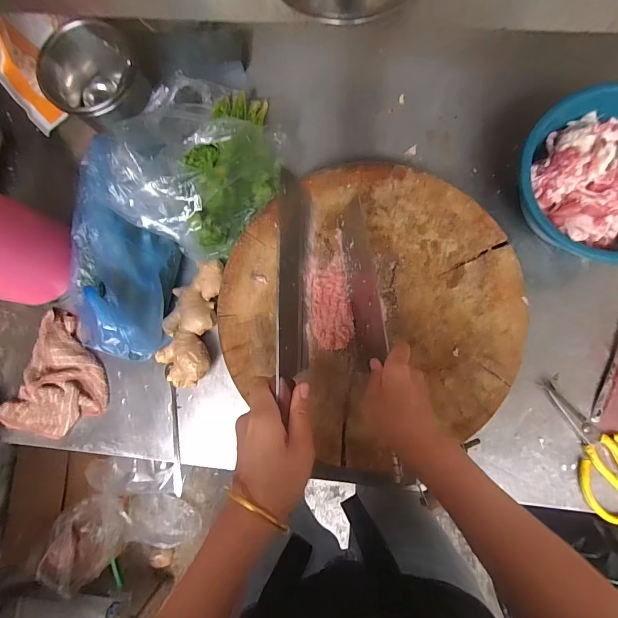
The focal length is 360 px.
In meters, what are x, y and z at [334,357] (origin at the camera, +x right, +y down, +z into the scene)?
(0.034, 0.064, 0.478)

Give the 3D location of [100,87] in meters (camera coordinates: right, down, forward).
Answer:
(-0.328, -0.348, 0.568)

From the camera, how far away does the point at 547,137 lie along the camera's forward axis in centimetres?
49.7

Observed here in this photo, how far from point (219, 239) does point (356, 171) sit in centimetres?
21.7

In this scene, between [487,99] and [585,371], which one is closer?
[585,371]

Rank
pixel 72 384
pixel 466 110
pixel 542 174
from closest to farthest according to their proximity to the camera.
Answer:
pixel 542 174, pixel 72 384, pixel 466 110

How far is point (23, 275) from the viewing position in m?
0.527

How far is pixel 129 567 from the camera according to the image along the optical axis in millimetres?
1167

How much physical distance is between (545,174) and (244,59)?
48.4 centimetres

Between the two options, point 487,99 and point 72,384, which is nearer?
point 72,384

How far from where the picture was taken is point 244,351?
1.600ft

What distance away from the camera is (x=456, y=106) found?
57.2 centimetres

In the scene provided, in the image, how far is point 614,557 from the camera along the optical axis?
0.732 metres

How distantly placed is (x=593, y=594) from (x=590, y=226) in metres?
0.399

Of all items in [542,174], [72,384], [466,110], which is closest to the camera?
[542,174]

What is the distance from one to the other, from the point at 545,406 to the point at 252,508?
44.6 centimetres

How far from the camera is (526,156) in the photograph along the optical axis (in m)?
0.463

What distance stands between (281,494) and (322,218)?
13.89 inches

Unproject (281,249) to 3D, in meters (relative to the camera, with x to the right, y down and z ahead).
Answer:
(-0.023, -0.051, 0.309)

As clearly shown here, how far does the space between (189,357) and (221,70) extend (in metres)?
0.457

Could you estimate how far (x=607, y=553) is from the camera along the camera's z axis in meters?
0.738

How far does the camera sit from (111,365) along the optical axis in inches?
21.46
